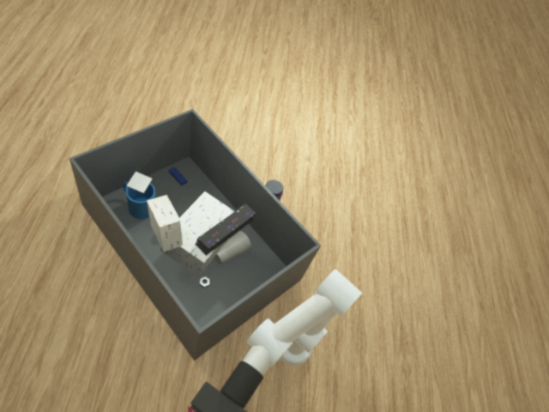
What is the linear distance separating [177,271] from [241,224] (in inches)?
9.84

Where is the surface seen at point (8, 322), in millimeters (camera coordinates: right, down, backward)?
(-682, 298, -1100)

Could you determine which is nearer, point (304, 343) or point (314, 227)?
point (304, 343)

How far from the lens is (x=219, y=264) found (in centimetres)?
131.0

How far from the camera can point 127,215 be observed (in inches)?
52.88

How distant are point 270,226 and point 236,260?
0.152m

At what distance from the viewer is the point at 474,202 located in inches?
66.50

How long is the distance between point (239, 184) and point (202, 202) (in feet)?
0.473

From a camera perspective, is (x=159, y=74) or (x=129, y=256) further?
(x=159, y=74)

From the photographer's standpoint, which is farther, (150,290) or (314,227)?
(314,227)

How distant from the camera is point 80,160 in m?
1.182

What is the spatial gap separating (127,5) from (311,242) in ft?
4.911

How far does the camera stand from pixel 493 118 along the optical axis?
204.0 cm

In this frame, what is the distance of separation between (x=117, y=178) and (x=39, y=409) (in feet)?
2.166

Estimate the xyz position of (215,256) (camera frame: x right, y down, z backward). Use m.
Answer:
(-0.176, 0.150, -1.284)

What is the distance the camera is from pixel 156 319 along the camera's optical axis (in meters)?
1.180

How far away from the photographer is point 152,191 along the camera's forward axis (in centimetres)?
133.8

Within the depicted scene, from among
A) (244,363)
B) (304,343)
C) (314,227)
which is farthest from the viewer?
(314,227)

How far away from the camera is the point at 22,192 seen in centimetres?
131.7

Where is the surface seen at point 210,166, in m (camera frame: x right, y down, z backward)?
(-0.214, -0.130, -1.435)

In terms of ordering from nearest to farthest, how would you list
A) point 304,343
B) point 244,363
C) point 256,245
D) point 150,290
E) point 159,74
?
point 244,363
point 304,343
point 150,290
point 256,245
point 159,74

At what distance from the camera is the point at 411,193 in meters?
1.648

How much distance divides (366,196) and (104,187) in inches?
35.81
